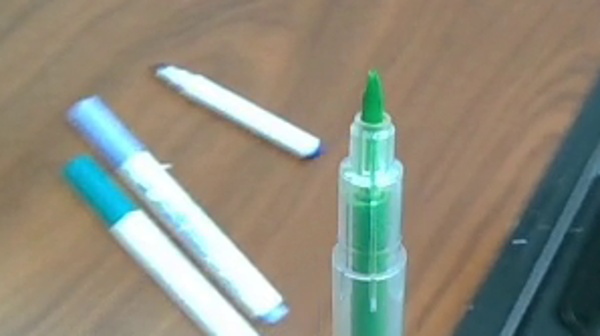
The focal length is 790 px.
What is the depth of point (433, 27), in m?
0.482
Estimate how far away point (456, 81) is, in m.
0.478
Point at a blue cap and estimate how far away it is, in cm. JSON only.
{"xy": [89, 115], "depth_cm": 32.5}
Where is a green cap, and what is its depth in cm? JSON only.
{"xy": [93, 186], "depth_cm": 31.6}
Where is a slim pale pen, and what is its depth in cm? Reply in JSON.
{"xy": [196, 87], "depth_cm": 36.2}
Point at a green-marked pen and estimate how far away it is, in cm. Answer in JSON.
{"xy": [371, 176], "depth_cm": 9.3}
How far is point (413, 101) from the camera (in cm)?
45.1
